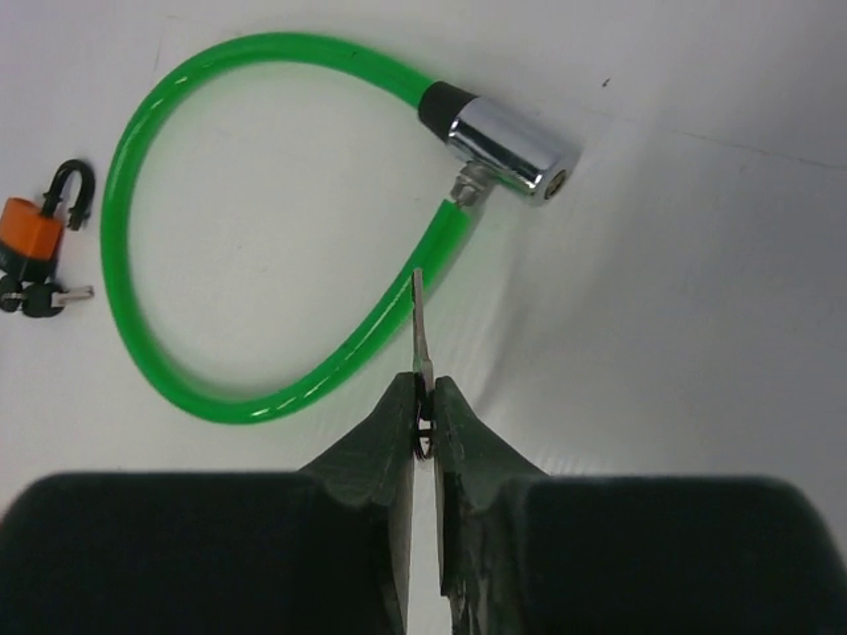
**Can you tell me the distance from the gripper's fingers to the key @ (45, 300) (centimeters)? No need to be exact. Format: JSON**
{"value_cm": 29}

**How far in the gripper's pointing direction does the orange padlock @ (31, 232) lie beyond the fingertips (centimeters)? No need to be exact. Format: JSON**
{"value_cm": 16}

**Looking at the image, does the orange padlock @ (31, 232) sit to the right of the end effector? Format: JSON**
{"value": false}

